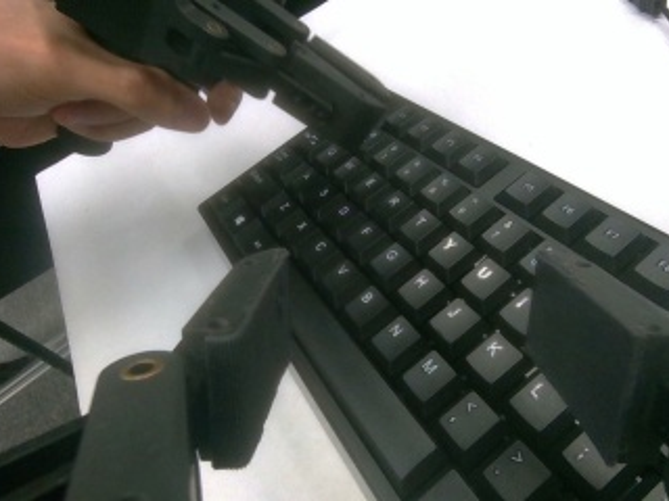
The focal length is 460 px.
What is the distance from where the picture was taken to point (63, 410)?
1.10m

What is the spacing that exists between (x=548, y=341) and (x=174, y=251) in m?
0.22

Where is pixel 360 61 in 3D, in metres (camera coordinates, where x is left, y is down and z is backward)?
(-0.020, -0.139, -0.331)

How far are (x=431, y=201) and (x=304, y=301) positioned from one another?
0.222 feet

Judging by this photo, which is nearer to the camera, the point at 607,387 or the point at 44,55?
the point at 607,387

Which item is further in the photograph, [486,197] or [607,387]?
[486,197]

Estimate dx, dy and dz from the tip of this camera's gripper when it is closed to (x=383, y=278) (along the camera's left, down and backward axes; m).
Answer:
(-0.002, 0.004, -0.063)

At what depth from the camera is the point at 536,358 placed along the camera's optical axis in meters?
0.09

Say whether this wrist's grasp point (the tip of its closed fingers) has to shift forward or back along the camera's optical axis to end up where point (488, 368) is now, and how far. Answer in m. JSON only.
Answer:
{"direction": "forward", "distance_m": 0.027}

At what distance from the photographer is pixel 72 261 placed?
0.30 metres

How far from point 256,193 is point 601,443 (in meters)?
0.20

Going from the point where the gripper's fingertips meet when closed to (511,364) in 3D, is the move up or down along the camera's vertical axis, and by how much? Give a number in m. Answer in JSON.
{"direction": "down", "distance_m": 0.029}

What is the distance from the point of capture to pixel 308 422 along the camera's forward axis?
172mm

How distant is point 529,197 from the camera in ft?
0.56

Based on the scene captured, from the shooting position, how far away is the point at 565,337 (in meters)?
0.08

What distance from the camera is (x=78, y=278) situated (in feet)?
0.93

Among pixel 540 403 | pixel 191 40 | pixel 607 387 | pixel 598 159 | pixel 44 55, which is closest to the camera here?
pixel 607 387

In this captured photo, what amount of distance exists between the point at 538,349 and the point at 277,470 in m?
0.11

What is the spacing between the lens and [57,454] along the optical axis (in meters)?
0.07

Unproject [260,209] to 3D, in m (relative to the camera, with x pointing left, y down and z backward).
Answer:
(0.037, -0.021, -0.233)

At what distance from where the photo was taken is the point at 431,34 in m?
0.32

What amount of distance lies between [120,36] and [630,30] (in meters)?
0.26

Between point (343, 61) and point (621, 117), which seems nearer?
point (343, 61)

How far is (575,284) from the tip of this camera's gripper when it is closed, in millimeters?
42

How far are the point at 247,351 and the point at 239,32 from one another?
0.13 meters

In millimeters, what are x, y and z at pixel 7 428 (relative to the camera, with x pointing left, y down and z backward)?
(766, 421, -1125)

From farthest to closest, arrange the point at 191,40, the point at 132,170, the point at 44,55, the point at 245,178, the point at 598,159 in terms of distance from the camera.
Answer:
the point at 132,170 → the point at 245,178 → the point at 598,159 → the point at 44,55 → the point at 191,40
